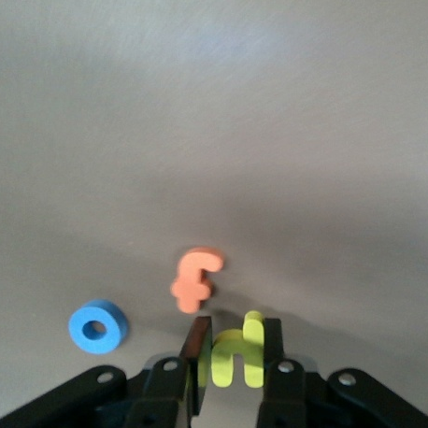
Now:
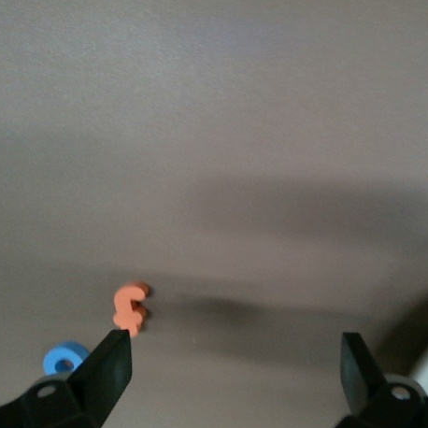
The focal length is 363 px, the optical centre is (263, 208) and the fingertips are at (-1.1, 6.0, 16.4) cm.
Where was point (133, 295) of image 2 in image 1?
[204, 264]
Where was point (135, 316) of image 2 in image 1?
[201, 289]
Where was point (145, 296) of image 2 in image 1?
[220, 268]
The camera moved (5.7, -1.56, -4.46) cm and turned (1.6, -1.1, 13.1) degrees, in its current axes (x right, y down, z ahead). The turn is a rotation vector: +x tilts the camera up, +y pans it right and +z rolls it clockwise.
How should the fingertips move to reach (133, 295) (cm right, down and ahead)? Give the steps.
Match in image 1: (204, 264)
Lens distortion: small
Without the rotation = (204, 264) rotated by (-1.6, 1.1, -13.1) degrees = (226, 285)
Disparity in x = 226 - 133 = 93 px
Pixels from centre = 226 - 263 = -37 px
Depth = (focal length · move right - pixels from centre · move ahead) / disparity = (363 · 5.7 - (-37) · (-4.46)) / 93 = (2069.1 - 165.02) / 93 = 1904.08 / 93 = 20.5 cm
Right of the camera = (x - centre x) · depth / focal length = (133 - 263) · 20.5 / 363 = -7.3 cm
Down from the camera = (y - centre y) · depth / focal length = (295 - 208) · 20.5 / 363 = 4.9 cm
From the fingertips = (right, down, depth) - fingertips = (-7.3, 4.9, 20.5) - (-1.1, 6.0, 16.4) = (-6.2, -1.1, 4.1) cm
Is that point where the fingertips would close? no
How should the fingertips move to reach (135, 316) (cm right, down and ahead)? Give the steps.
Match in image 1: (201, 289)
Lens distortion: small
Without the rotation = (201, 289) rotated by (-1.6, 1.1, -13.1) degrees = (229, 311)
Disparity in x = 229 - 135 = 94 px
Pixels from centre = 229 - 263 = -34 px
Depth = (focal length · move right - pixels from centre · move ahead) / disparity = (363 · 5.7 - (-34) · (-4.46)) / 94 = (2069.1 - 151.64) / 94 = 1917.46 / 94 = 20.4 cm
Right of the camera = (x - centre x) · depth / focal length = (135 - 263) · 20.4 / 363 = -7.2 cm
Down from the camera = (y - centre y) · depth / focal length = (316 - 208) · 20.4 / 363 = 6.1 cm
From the fingertips = (right, down, depth) - fingertips = (-7.2, 6.1, 20.4) - (-1.1, 6.0, 16.4) = (-6.1, 0.1, 4.0) cm
Is that point where the fingertips would close? no
